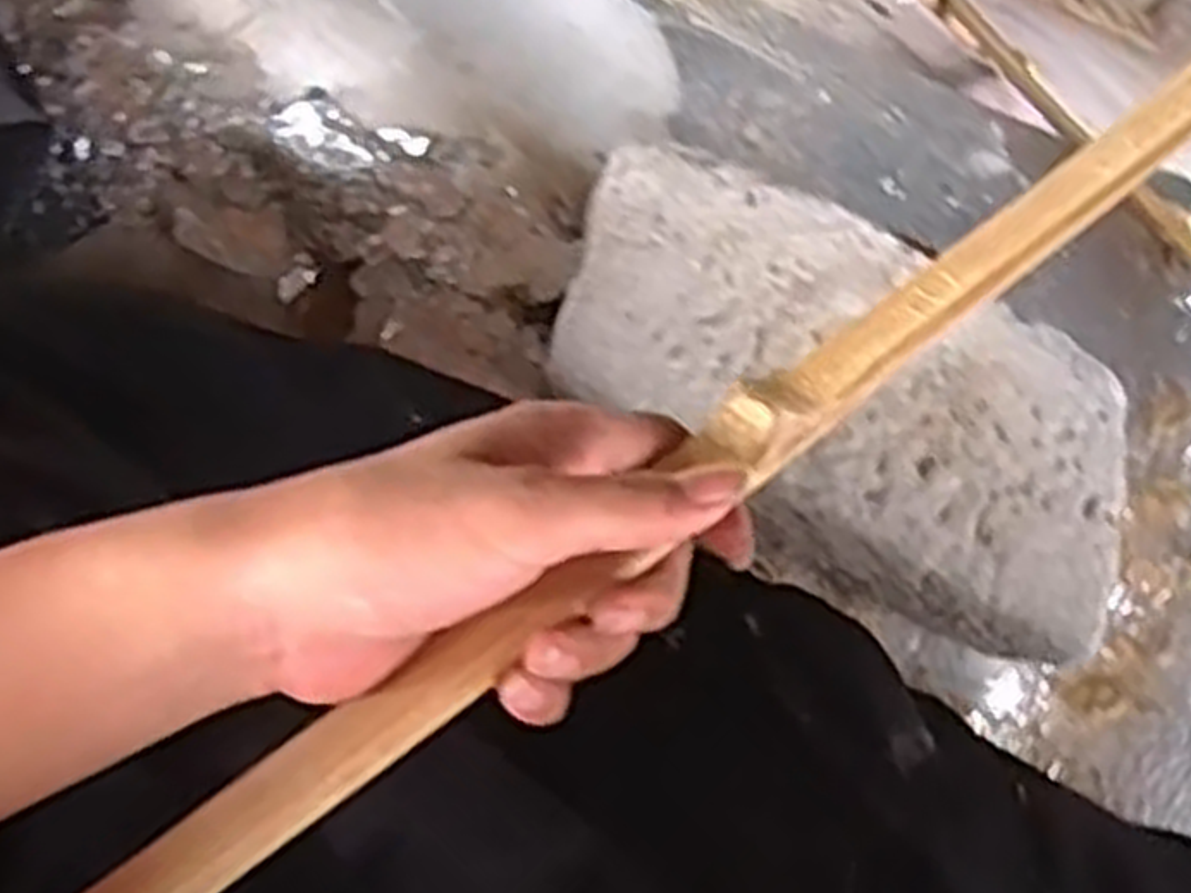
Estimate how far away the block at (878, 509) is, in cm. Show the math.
Edges: (578, 260), (1120, 571)
True size ≈ 25.2 cm
Size in the image = √((1120 − 578)² + (571 − 260)²) = 625 px
Focal length ≈ 1380 px
Depth = focal length × true size ÷ size in the image = 1380 × 25.2 ÷ 625 = 55.6 cm
